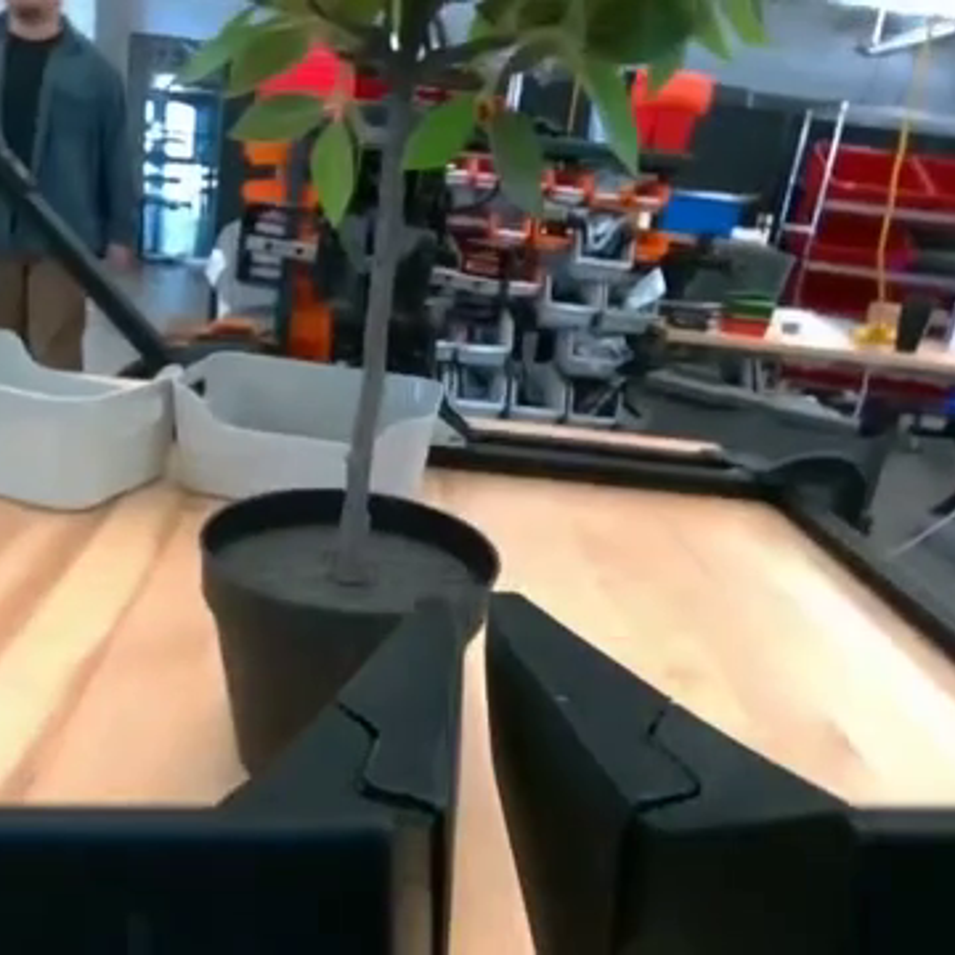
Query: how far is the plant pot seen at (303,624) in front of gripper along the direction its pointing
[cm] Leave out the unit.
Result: 16
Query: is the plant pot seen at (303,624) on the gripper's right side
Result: No
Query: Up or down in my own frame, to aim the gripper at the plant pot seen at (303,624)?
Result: down
